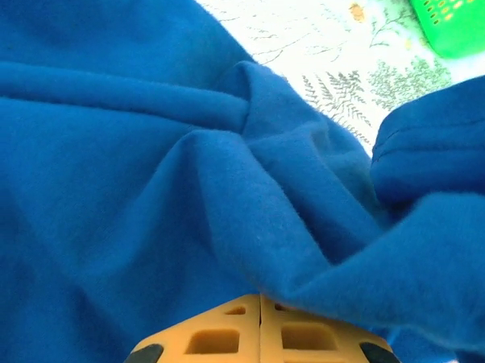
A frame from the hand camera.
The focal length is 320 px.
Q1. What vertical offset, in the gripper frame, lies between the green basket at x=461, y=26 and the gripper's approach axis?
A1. 8.6cm up.

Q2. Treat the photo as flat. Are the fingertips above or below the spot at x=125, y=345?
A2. Above.

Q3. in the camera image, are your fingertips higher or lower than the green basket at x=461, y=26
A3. Lower.

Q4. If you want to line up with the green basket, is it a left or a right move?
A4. Right.

